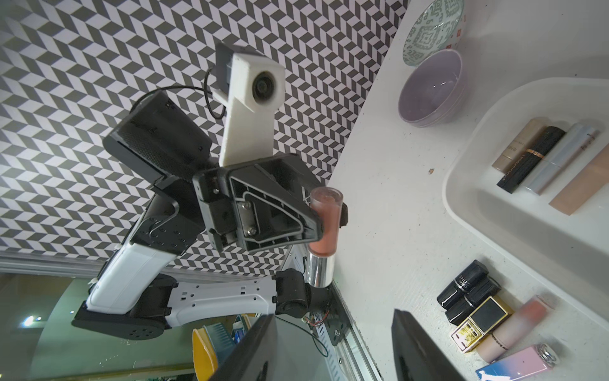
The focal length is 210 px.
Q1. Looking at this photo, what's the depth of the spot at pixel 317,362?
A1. 48.7 centimeters

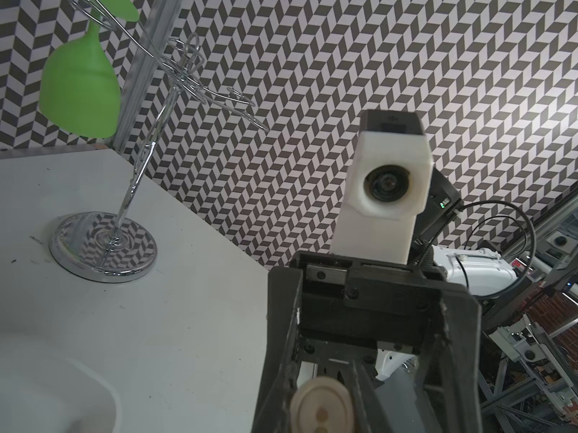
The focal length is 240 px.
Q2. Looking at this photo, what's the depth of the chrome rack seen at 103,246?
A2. 44.4 centimeters

